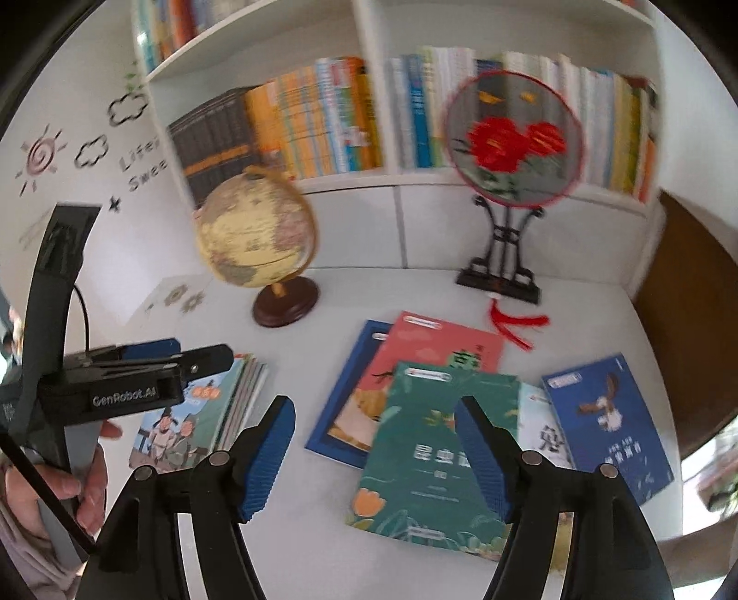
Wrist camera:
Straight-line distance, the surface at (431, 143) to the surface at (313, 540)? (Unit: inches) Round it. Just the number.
23
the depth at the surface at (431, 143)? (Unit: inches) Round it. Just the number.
16
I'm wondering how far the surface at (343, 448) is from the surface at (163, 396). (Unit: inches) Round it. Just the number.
10
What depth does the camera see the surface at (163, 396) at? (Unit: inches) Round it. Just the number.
4
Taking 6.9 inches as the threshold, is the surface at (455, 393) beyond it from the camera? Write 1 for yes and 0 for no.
1
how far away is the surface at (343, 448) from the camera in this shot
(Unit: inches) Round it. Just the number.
13
